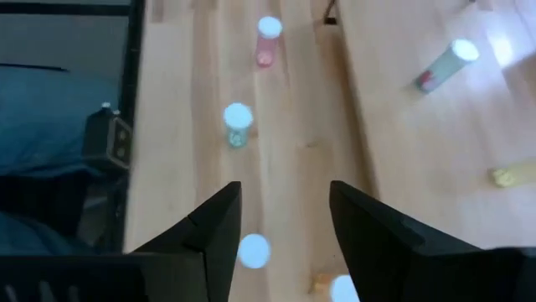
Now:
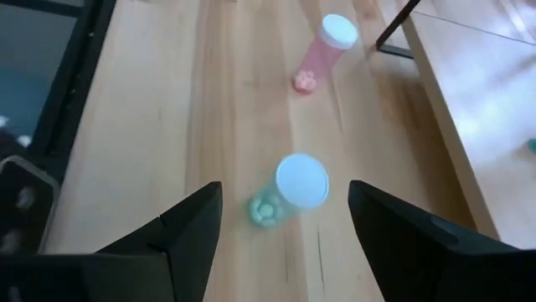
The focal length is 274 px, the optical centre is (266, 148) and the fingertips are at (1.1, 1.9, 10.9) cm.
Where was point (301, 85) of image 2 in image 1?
[260, 61]
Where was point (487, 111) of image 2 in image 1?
[387, 62]
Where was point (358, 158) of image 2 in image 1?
[299, 106]
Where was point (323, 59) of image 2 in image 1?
[266, 44]
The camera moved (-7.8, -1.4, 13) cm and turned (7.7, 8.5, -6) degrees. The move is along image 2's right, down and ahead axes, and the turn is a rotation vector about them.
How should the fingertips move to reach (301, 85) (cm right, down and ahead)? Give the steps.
Match in image 1: (260, 61)
Lens distortion: small
Corrected for the turn = (260, 61) rotated by (-7.7, -8.5, 6) degrees = (227, 97)
Shift in x = 227 − 301 = -74 px
Pixels from centre = 227 − 266 = -39 px
Depth = (focal length × move right − pixels from centre × move ahead) / shift = (274 × (-7.8) − (-39) × 13) / (-74) = (-2137.2 − (-507)) / (-74) = -1630.2 / (-74) = 22.0 cm
Right of the camera = (x − centre x) × depth / focal length = (301 − 266) × 22.0 / 274 = 2.8 cm
Down from the camera = (y − centre y) × depth / focal length = (85 − 148) × 22.0 / 274 = -5.1 cm
From the fingertips = (right, down, depth) − fingertips = (2.8, -5.1, 22.0) − (1.1, 1.9, 10.9) = (1.7, -7.0, 11.1) cm
Would the fingertips close on that exact spot? no
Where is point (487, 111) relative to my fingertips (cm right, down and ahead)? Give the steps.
Match in image 1: (387, 62)
Lens distortion: small
Corrected for the turn = (387, 62) rotated by (-7.7, -8.5, 6) degrees = (344, 114)
Shift in x = 344 − 487 = -143 px
Pixels from centre = 344 − 266 = 78 px
Depth = (focal length × move right − pixels from centre × move ahead) / shift = (274 × (-7.8) − 78 × 13) / (-143) = (-2137.2 − 1014) / (-143) = -3151.2 / (-143) = 22.0 cm
Right of the camera ≈ 18.1 cm
Down from the camera ≈ -3.1 cm
From the fingertips = (right, down, depth) − fingertips = (18.1, -3.1, 22.0) − (1.1, 1.9, 10.9) = (17.0, -5.0, 11.1) cm
Would the fingertips close on that exact spot? no
